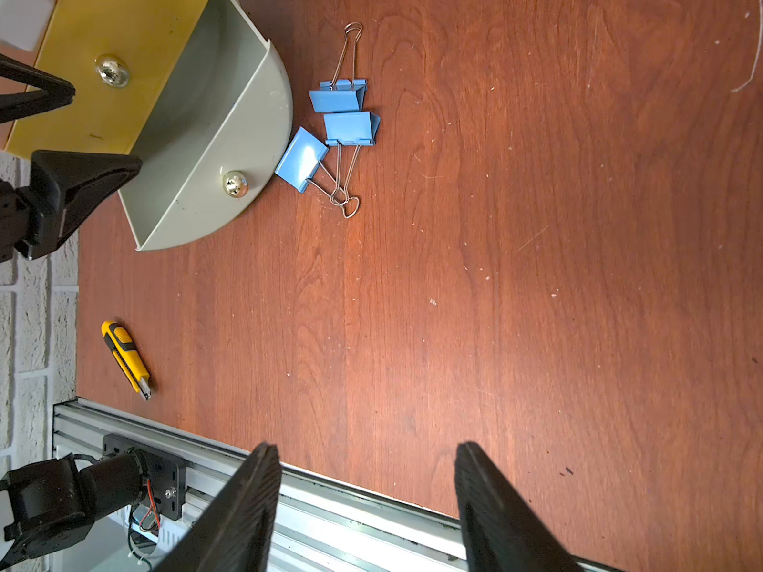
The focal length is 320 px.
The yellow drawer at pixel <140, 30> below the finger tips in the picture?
no
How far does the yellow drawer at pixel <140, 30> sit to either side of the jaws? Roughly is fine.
7 inches left
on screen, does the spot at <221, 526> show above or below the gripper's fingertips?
below
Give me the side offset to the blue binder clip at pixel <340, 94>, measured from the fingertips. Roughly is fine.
1 inch left
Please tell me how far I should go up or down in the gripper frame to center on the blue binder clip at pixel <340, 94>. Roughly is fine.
4 inches up
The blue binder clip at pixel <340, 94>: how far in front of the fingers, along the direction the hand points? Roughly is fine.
11 inches
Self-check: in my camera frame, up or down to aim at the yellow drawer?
up
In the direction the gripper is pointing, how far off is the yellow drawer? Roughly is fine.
10 inches
